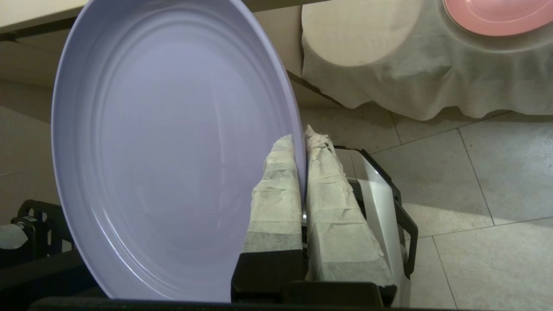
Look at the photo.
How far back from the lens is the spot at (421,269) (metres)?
About 0.983 metres
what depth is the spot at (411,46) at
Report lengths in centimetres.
About 56.3 centimetres
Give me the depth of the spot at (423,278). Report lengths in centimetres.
About 98.1 centimetres
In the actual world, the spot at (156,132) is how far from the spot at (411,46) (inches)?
About 21.9 inches
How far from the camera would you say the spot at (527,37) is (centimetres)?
About 46.2 centimetres
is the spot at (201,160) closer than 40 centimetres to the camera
Yes
